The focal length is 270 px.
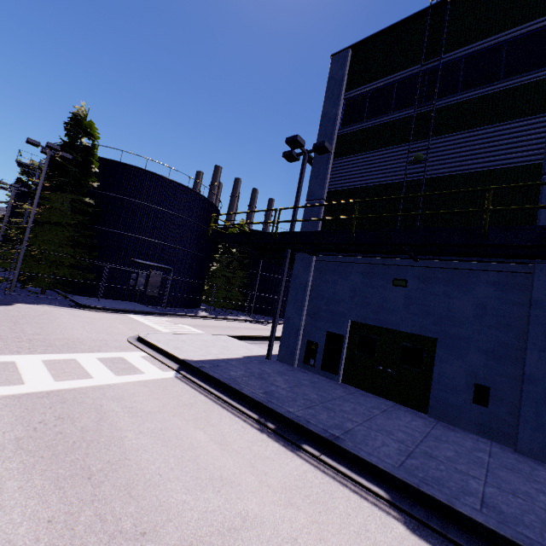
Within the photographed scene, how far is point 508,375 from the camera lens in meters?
7.41

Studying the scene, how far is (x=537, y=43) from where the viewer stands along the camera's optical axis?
850cm

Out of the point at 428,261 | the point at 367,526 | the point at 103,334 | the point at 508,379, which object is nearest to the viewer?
the point at 367,526

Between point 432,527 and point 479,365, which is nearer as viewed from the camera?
point 432,527

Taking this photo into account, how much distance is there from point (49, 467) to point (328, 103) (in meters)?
15.4

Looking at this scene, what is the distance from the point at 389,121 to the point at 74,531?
1395 cm

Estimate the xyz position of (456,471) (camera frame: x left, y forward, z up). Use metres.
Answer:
(-3.66, 5.44, -3.95)

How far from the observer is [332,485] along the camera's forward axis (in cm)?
472

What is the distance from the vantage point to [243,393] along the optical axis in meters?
7.48

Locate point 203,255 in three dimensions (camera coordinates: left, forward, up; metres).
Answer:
(7.93, 31.14, 1.99)

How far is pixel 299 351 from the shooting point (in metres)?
11.8

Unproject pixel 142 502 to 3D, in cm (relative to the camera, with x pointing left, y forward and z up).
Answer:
(174, 362, -305)

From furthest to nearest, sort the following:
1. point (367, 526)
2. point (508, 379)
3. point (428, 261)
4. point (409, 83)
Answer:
1. point (409, 83)
2. point (428, 261)
3. point (508, 379)
4. point (367, 526)

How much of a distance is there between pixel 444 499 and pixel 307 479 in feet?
7.26

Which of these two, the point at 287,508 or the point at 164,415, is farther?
the point at 164,415

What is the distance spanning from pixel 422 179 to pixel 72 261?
22.6 metres

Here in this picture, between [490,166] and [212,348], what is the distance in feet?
40.0

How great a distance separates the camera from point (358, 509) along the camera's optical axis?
4246mm

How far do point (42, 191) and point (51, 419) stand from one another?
827 inches

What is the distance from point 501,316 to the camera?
774 cm

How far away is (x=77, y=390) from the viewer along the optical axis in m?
6.44

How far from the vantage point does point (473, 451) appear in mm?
6496

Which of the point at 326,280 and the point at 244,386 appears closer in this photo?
the point at 244,386
